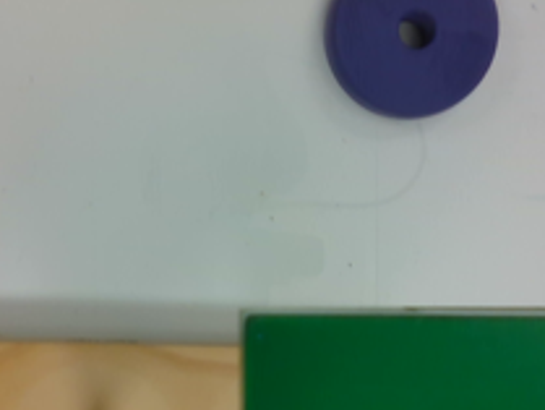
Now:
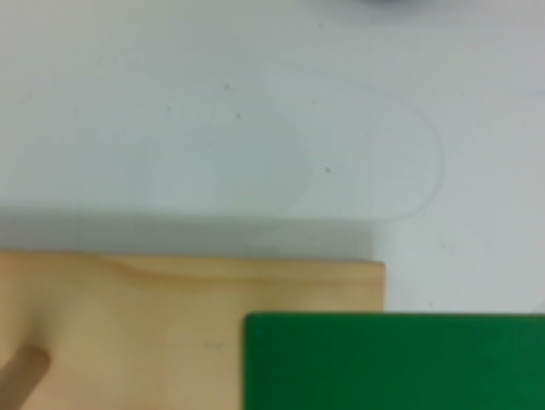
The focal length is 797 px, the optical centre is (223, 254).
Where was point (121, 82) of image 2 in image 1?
[169, 191]
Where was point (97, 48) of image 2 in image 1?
[149, 161]
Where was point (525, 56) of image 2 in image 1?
[523, 167]
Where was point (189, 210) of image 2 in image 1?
[227, 301]
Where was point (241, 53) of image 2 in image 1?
[274, 165]
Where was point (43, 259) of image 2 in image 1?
[104, 350]
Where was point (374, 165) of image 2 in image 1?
[389, 262]
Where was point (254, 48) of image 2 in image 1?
[285, 161]
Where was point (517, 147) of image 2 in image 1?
[515, 246]
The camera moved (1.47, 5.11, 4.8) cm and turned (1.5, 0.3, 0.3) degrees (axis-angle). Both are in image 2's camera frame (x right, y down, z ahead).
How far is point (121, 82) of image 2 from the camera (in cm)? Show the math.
Match in image 1: (169, 191)
Lens distortion: small
With the camera's turn undone = (169, 191) rotated by (-1.5, -0.3, -0.3) degrees = (165, 212)
Parallax in y = 212 - 82 = 130 px
Pixels from centre = 212 - 254 = -42 px
Depth = (focal length · move down - pixels from centre · move ahead) / parallax = (797 · 5.11 - (-42) · 4.8) / 130 = (4072.67 - (-201.6)) / 130 = 4274.27 / 130 = 32.9 cm
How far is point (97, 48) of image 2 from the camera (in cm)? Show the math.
Match in image 1: (149, 161)
Lens distortion: small
With the camera's turn undone = (149, 161) rotated by (-1.5, -0.3, -0.3) degrees = (145, 182)
Parallax in y = 182 - 48 = 134 px
Pixels from centre = 182 - 254 = -72 px
Depth = (focal length · move down - pixels from centre · move ahead) / parallax = (797 · 5.11 - (-72) · 4.8) / 134 = (4072.67 - (-345.6)) / 134 = 4418.27 / 134 = 33.0 cm
